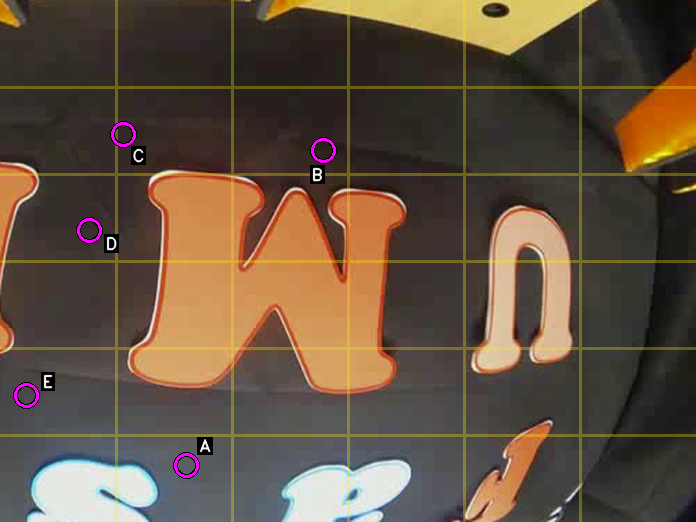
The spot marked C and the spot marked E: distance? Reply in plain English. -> Estimated: 40.9 centimetres.
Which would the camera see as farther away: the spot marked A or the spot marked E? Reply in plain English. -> The spot marked A, by depth.
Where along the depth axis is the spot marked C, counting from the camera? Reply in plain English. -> The spot marked C sits about 49.5 centimetres away.
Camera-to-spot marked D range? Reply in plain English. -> That's 46.4 centimetres.
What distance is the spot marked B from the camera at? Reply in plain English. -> Approximately 59.1 centimetres.
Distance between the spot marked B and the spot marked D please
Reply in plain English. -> Around 33.1 centimetres.
